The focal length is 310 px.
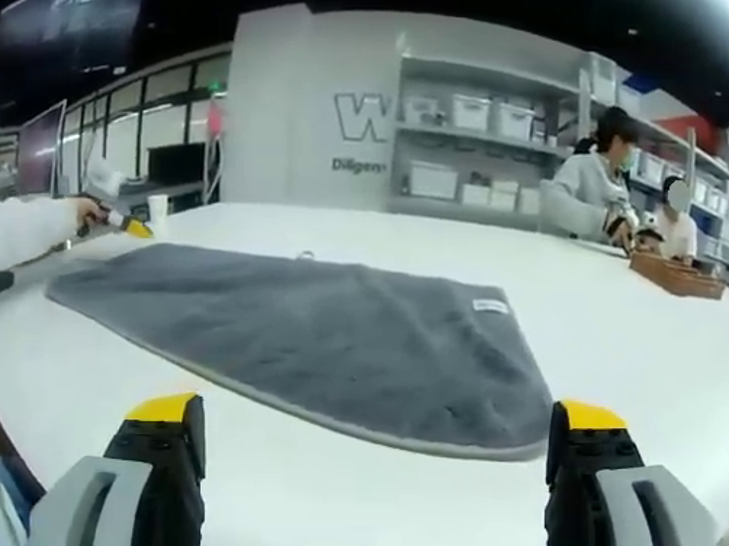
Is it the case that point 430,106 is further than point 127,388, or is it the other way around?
point 430,106

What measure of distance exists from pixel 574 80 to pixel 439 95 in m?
1.322

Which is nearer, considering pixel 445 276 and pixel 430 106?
pixel 445 276

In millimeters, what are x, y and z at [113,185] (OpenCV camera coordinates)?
(-495, -168, 436)

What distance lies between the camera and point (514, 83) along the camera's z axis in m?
1.936

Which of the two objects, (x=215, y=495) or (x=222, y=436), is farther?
(x=222, y=436)

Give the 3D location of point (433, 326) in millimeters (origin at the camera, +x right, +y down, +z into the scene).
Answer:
(80, 62, 349)

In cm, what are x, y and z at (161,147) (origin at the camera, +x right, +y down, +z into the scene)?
(-248.1, -150.5, 290.9)

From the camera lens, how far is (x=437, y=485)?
160 mm

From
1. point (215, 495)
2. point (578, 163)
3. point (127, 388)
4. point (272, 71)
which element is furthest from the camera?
point (272, 71)

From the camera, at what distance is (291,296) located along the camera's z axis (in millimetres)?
401

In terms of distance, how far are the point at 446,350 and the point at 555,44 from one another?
3513 mm

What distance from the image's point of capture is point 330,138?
264.7 centimetres

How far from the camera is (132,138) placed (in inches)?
127.96

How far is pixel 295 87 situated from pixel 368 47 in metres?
0.790

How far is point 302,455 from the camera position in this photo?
180 mm

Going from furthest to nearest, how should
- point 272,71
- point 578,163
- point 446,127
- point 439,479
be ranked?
1. point 272,71
2. point 446,127
3. point 578,163
4. point 439,479

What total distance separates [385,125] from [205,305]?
104.14 inches

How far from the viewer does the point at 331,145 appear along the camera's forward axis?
2668mm

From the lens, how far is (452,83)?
2320 mm

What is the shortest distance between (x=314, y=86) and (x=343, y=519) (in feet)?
9.932

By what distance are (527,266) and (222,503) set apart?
712mm

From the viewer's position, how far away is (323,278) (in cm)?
46.7
